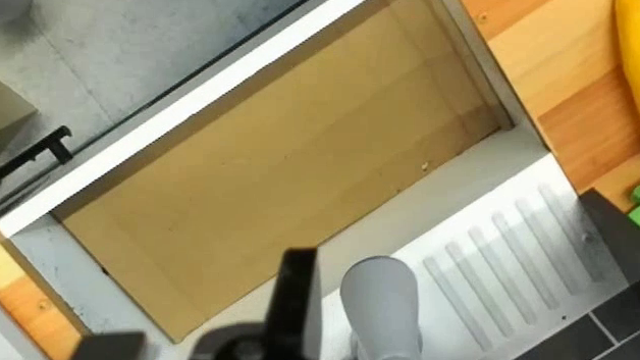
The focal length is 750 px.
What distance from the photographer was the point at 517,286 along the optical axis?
506 millimetres

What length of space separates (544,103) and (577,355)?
0.167 m

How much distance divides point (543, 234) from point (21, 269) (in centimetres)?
34.4

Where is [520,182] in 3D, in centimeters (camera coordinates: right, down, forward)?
(13.4, 0.1, 49.0)

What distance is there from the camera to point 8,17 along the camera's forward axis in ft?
3.255

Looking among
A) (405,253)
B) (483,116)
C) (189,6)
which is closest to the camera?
(405,253)

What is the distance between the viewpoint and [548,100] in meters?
0.474

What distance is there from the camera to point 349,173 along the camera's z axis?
1.958ft

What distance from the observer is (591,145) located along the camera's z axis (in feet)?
1.582

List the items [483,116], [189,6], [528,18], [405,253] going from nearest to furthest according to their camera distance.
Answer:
1. [528,18]
2. [405,253]
3. [483,116]
4. [189,6]

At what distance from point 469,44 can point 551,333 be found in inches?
8.59

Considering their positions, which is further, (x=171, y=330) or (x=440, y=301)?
(x=171, y=330)

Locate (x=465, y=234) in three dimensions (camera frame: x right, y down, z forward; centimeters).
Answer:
(9.9, 3.7, 49.9)

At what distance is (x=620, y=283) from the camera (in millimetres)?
503

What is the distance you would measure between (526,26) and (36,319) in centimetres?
36.9

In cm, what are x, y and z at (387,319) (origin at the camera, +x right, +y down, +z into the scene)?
(3.1, 6.3, 33.6)

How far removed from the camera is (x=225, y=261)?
2.009 feet

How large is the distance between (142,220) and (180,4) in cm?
53.8

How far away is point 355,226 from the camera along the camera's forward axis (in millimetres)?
604

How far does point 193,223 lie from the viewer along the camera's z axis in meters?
0.599

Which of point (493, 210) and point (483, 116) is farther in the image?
point (483, 116)

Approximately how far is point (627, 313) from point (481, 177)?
13.5 cm

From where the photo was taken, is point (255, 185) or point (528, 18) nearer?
point (528, 18)
